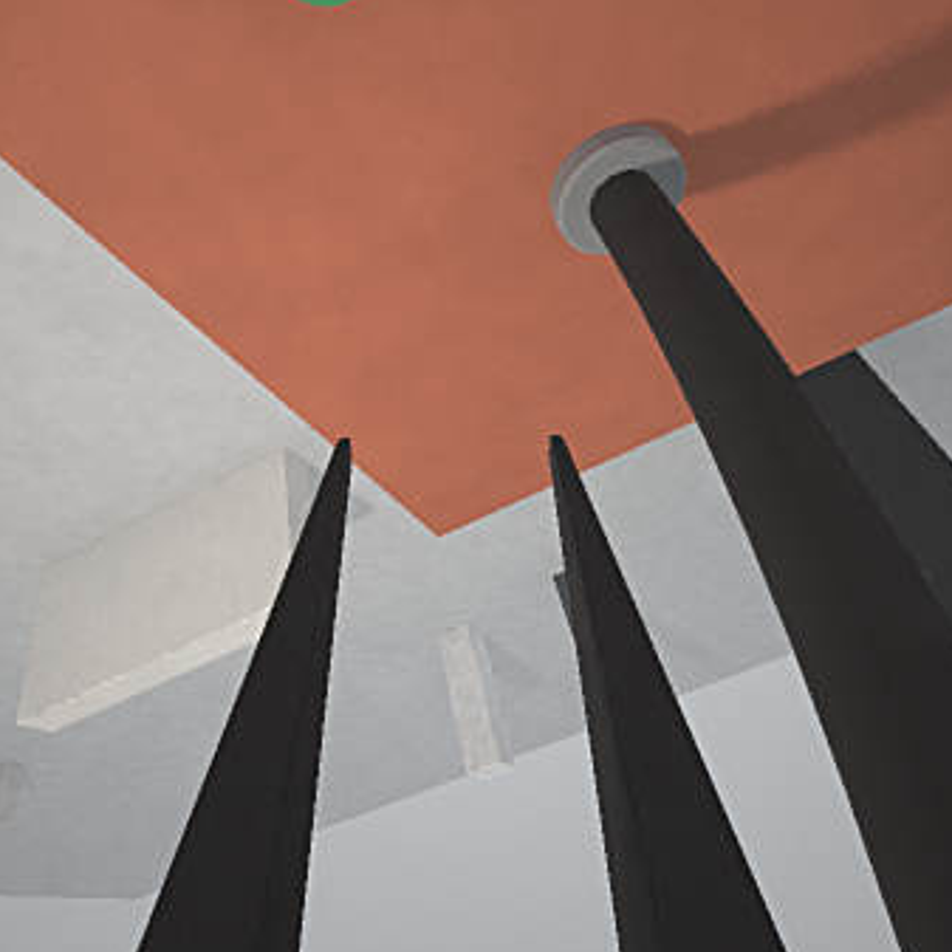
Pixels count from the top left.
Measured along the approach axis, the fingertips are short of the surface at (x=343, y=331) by 343 mm.
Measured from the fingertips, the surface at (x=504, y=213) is 380 mm away.
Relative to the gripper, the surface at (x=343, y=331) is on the left.
